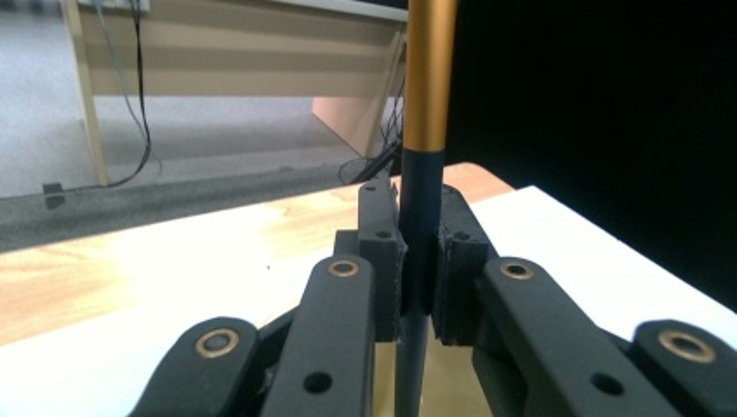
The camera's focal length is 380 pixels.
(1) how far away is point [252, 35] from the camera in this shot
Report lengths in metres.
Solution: 1.332 metres
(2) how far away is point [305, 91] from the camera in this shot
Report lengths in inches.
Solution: 62.5 inches
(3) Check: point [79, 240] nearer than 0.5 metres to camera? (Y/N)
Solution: Y
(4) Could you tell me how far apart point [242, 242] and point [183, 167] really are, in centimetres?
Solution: 143.9 centimetres
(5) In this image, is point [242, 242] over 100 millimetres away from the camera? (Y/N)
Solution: Y
